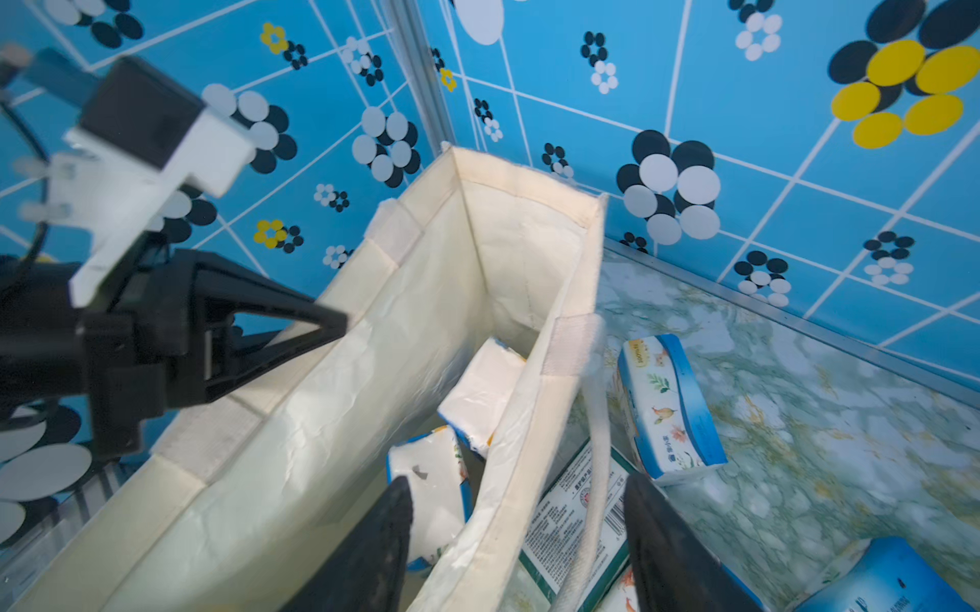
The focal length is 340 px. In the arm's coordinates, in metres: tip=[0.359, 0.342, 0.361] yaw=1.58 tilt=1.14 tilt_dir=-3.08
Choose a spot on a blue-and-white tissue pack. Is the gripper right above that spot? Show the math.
Blue-and-white tissue pack: at (675, 440)
Going straight down, the gripper lands at: (545, 563)
Gap right in the image ~ 0.132 m
Gap up in the image ~ 0.087 m
Image right, in the arm's axes = (cos(yaw), sin(yaw)) = (cos(1.58), sin(1.58)) = (-0.009, 1.000)
Image up, in the arm's axes = (-sin(yaw), cos(yaw)) = (-1.000, -0.009)
Move = gap right * image right + gap up * image up = 0.132 * (-0.009, 1.000) + 0.087 * (-1.000, -0.009) = (-0.088, 0.131) m
New position = tip + move = (0.359, 0.342) + (-0.088, 0.131) = (0.271, 0.473) m
Distance to move = sqrt((-0.088)**2 + 0.131**2) = 0.158 m
Lined up (within 0.02 m)? 0.158 >= 0.02, so no
